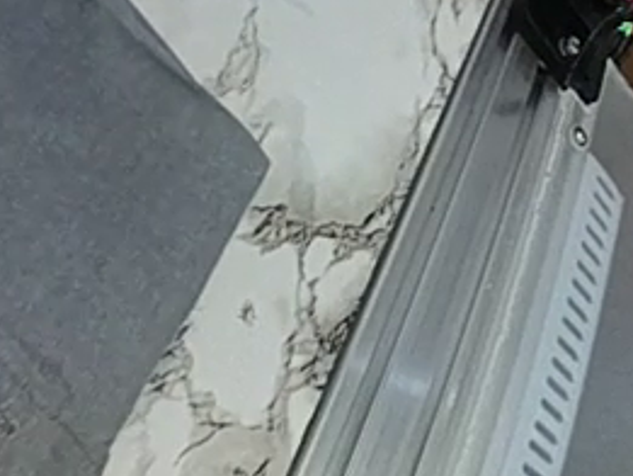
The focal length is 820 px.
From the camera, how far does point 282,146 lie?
26.7cm

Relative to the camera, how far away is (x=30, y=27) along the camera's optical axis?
7.97 inches

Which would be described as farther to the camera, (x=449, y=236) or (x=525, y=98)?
(x=525, y=98)

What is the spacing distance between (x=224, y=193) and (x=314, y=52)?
0.070 meters

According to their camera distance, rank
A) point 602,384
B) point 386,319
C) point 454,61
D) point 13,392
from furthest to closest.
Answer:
1. point 602,384
2. point 454,61
3. point 386,319
4. point 13,392

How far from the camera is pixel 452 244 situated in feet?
1.025

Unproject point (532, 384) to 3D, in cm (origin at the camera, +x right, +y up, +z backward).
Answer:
(8.8, -6.2, -32.9)

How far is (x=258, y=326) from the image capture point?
247mm

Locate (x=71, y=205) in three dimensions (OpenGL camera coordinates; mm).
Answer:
(-66, 8, -213)

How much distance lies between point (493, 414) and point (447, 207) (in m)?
0.083

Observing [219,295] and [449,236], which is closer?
[219,295]

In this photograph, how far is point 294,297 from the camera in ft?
0.846

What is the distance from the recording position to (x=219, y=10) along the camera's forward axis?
25.9cm

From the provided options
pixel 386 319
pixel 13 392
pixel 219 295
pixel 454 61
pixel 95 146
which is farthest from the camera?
pixel 454 61

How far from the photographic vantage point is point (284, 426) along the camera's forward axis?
24.5 centimetres

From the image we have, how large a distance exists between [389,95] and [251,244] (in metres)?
0.091

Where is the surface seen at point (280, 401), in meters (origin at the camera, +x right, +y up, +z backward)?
(-0.011, -0.050, -0.246)

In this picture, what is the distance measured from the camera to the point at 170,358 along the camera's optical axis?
0.740ft

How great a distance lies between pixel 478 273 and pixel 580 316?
0.247ft

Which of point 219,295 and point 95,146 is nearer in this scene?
point 95,146

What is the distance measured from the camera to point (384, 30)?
0.310 meters

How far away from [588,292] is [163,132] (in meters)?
0.228

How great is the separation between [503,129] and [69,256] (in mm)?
210
